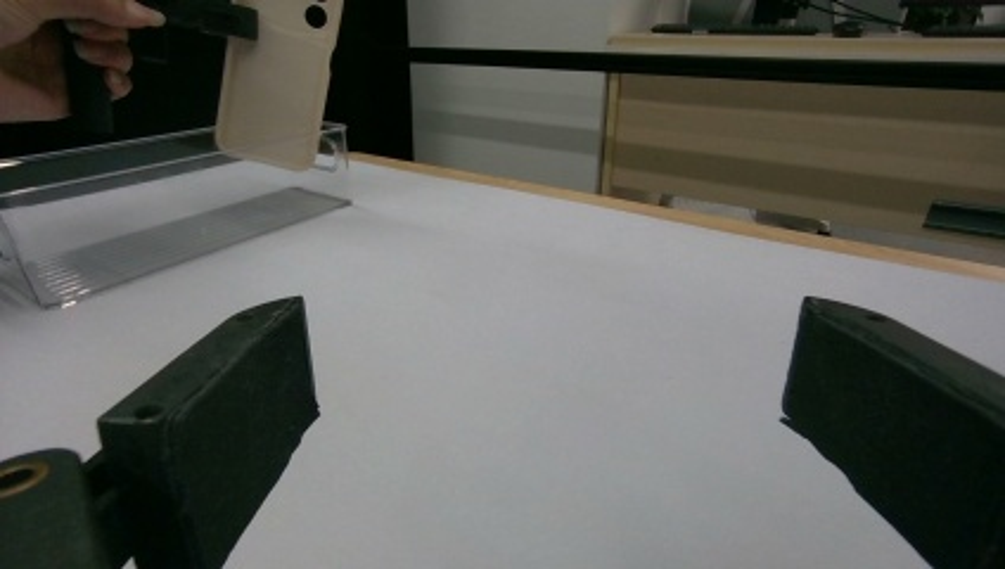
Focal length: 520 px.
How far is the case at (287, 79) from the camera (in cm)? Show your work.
Real size ≈ 8.1 cm
Edge pixels: (222, 68), (327, 87)
Apparent size = √((327 − 222)² + (87 − 68)²) = 107 px
Distance = focal length × real size ÷ apparent size = 520 × 8.1 ÷ 107 = 39.4 cm
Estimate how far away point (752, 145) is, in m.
1.333
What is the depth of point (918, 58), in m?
1.057
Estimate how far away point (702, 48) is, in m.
1.285
